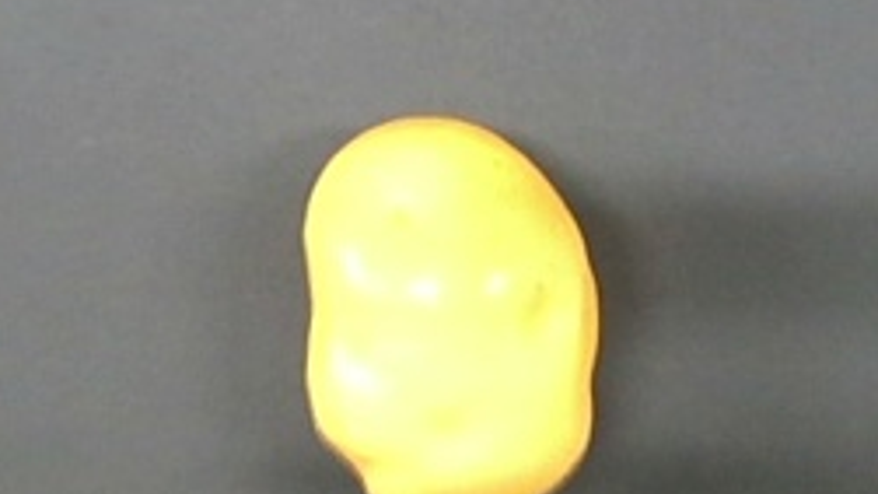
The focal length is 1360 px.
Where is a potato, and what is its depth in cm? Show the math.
Location: (445, 327)
Opposite edges: (304, 332), (598, 325)
Size in the image = √((598 − 304)² + (332 − 325)²) = 294 px
Physical size ≈ 6.3 cm
Distance = focal length × physical size / size in the image = 1360 × 6.3 / 294 = 29.1 cm
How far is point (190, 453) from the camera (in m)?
0.335
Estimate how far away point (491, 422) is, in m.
0.282
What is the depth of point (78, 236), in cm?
32.6
